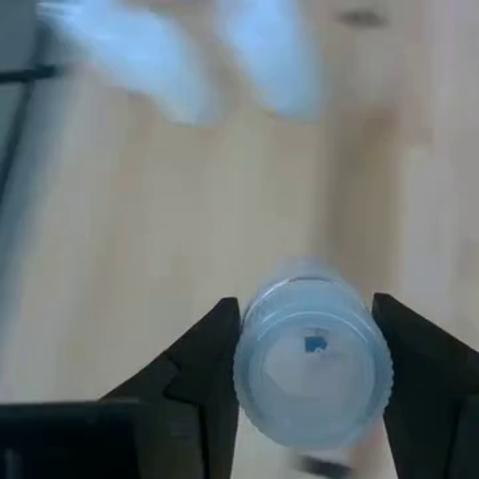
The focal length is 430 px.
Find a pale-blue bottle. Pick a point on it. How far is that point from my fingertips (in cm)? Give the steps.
Where the fingertips would meet: at (299, 319), depth ≈ 11.0 cm
Pale-blue bottle: at (312, 369), depth ≈ 8.4 cm
Ahead = object depth - fingertip depth = 8.4 - 11.0 = -2.6 cm
Right of the fingertips ≈ 0.0 cm
Down from the fingertips ≈ 0.5 cm
Straight-line distance = √(ahead² + right² + down²) = √((-2.6)² + 0.0² + 0.5²) = 2.6 cm
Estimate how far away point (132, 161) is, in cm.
27.0
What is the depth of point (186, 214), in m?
0.259
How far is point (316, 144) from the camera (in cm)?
38.3
